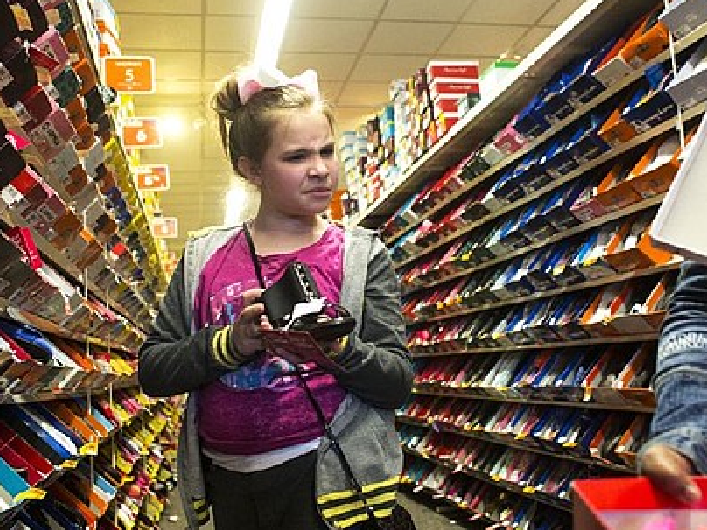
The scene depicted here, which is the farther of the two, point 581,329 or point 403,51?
point 403,51

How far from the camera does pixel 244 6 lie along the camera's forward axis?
6.30 meters

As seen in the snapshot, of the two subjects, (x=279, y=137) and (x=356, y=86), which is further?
(x=356, y=86)

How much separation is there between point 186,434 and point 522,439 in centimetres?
239

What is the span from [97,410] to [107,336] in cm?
32

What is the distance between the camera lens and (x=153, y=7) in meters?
6.25

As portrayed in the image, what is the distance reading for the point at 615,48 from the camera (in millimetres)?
2716

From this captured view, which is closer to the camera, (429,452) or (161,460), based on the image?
(429,452)

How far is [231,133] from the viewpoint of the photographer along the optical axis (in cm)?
182

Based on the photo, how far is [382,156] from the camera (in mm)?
6200

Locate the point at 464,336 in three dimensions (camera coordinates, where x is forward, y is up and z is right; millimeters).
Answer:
(4488, -419, 650)

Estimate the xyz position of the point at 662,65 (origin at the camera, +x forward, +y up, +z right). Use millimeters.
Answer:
(2536, 664, 1028)

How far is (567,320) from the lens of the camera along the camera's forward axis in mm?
3067

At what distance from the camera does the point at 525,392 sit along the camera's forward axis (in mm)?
3545

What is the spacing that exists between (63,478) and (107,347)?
935 millimetres

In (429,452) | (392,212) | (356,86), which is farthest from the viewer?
(356,86)

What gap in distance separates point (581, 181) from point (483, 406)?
193 centimetres

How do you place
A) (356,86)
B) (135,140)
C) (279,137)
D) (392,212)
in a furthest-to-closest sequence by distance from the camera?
(356,86) → (392,212) → (135,140) → (279,137)

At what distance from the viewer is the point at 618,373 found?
2.84 m

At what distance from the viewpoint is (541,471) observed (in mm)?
3625

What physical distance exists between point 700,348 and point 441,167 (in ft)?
13.9

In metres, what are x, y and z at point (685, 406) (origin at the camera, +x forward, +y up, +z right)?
(0.76, -0.14, 0.33)

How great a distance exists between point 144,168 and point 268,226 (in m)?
5.03
